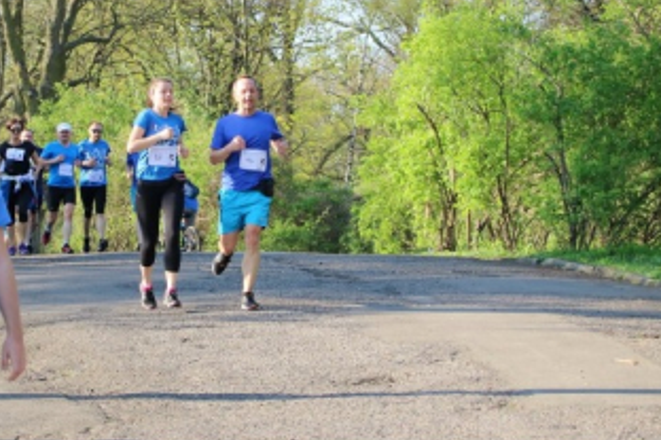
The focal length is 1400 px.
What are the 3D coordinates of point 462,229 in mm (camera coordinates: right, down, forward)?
(2325, 167, 24620)

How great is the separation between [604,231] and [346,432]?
13156 mm

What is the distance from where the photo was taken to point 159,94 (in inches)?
485

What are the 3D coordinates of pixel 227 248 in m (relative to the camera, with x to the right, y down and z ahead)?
(-0.96, 0.27, 13.00)

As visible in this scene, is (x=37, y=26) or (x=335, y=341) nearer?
(x=335, y=341)

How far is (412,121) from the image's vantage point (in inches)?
931

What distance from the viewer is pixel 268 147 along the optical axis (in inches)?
485

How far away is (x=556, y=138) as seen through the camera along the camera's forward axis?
20376 mm

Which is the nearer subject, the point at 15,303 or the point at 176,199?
the point at 15,303

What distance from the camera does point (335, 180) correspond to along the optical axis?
45845mm

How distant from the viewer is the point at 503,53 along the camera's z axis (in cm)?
2147

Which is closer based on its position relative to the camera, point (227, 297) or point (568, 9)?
point (227, 297)

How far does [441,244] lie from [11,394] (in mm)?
16319

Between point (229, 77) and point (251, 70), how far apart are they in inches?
27.8

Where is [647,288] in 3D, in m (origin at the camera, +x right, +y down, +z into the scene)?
(3.56, 0.77, 15.78)

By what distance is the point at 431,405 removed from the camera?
8651 millimetres

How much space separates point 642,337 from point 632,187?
8.76m

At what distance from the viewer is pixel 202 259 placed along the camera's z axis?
18.8 metres

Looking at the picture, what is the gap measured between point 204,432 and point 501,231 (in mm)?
15486

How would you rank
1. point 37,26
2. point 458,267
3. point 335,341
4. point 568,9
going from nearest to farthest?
point 335,341 → point 458,267 → point 568,9 → point 37,26

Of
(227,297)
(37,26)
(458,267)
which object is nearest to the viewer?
(227,297)

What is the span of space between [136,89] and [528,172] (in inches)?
864

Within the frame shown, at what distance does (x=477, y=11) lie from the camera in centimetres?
2210
